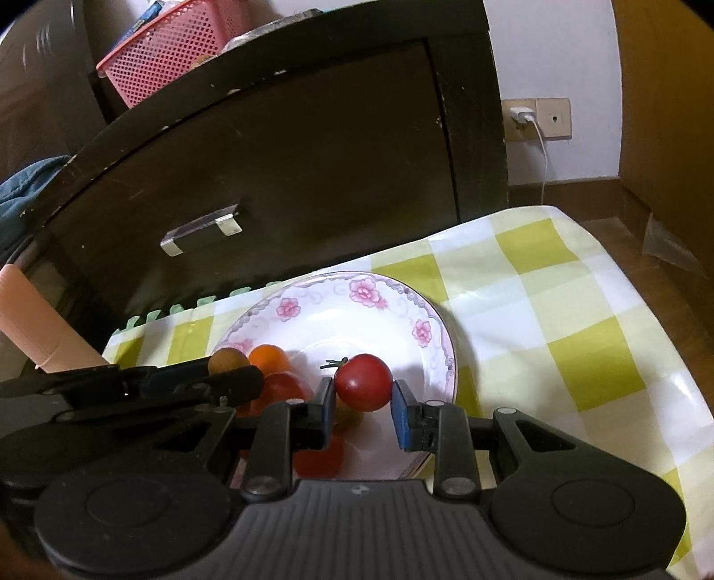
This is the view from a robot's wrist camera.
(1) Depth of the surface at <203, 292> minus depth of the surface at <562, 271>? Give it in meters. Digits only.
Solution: 0.127
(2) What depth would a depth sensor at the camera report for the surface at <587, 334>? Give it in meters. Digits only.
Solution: 0.185
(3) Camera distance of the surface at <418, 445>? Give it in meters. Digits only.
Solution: 0.099
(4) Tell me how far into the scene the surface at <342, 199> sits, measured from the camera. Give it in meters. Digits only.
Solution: 0.269
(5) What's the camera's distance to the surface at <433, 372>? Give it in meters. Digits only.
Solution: 0.191
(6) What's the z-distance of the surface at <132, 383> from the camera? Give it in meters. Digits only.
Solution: 0.150
